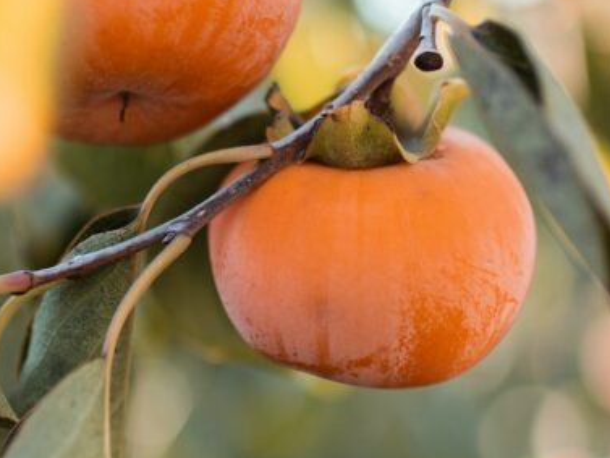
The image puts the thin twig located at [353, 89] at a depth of 41.4 centimetres.
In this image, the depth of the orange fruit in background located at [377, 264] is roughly 40.8 centimetres.
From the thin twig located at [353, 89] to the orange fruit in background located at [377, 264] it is 3.7 centimetres.
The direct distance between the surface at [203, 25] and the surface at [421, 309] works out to 7.5 centimetres.
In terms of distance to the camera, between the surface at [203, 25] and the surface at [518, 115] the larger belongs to the surface at [203, 25].
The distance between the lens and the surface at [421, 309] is 40.8 centimetres.
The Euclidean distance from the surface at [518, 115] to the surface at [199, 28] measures 8.8 centimetres.
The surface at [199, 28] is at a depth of 41.8 centimetres.
